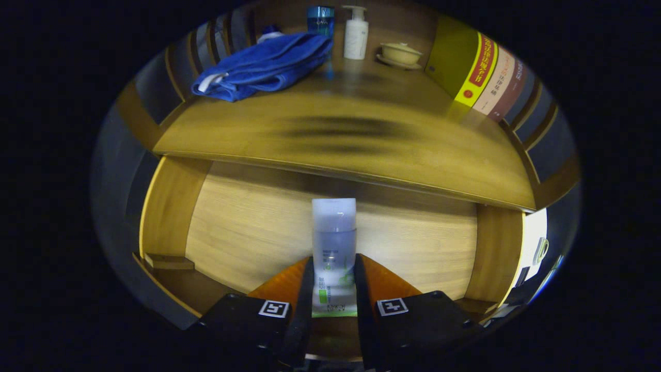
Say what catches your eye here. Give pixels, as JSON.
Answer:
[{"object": "bottle", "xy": [269, 34]}, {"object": "tabletop", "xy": [335, 150]}, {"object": "blue towel", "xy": [266, 65]}]

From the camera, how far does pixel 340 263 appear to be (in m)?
0.117
